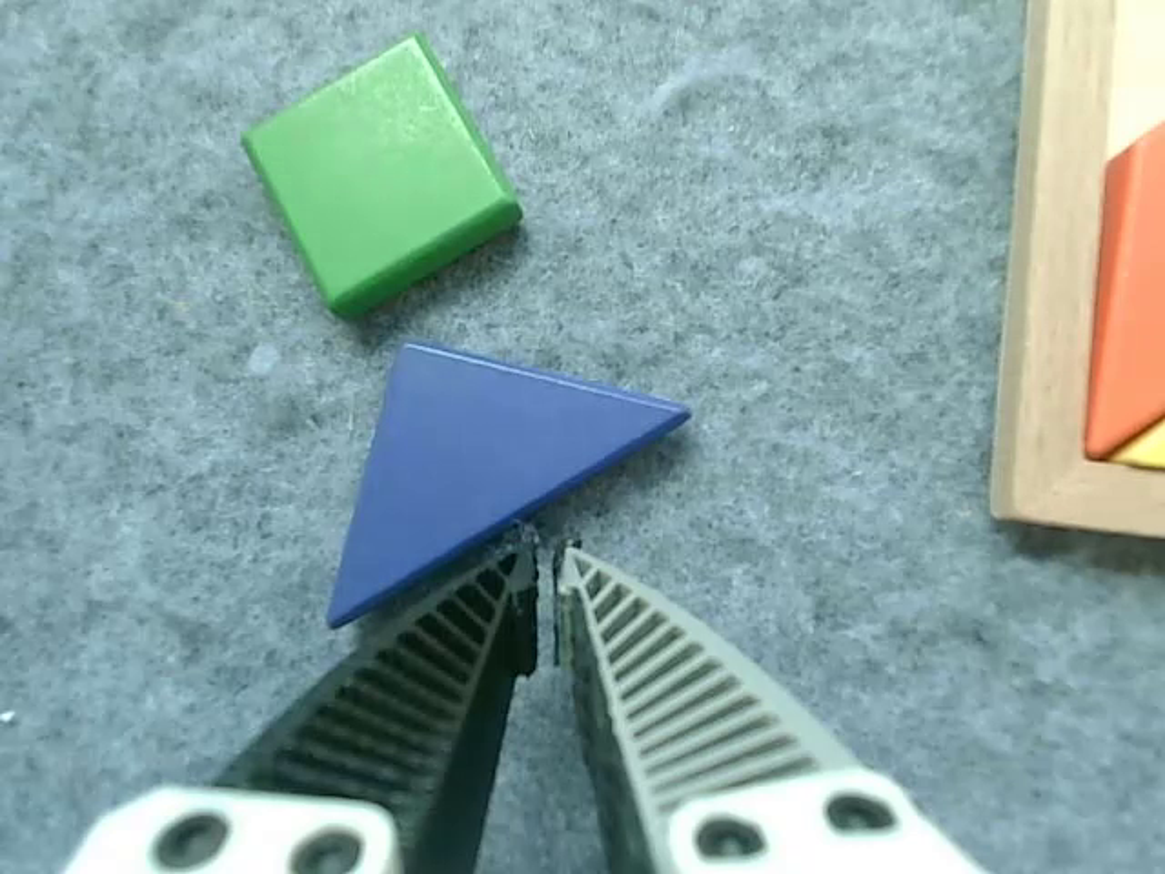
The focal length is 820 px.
**what is distance of the green square to the camera
A: 25.6 cm
B: 13.4 cm**
B

**What's the actual width across the green square?
A: 3.5 cm
B: 6.4 cm**
A

**How far does the dark blue triangle located at (477, 467) sit from the green square located at (377, 168)?
A: 1.5 cm
B: 5.2 cm
C: 2.8 cm
D: 9.8 cm**
B

